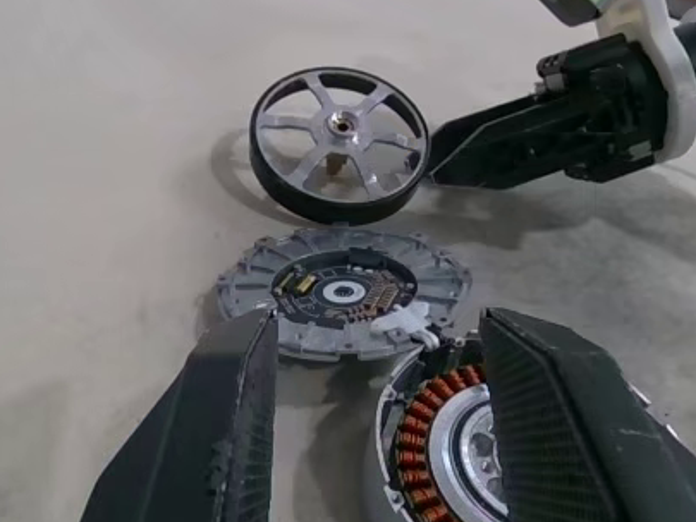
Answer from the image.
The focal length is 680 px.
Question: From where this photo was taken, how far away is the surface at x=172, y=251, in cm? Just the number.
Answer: 25.7

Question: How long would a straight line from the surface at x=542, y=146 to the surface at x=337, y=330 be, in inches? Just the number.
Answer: 5.1

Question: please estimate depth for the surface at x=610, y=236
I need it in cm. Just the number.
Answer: 32.0

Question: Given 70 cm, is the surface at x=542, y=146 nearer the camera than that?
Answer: yes

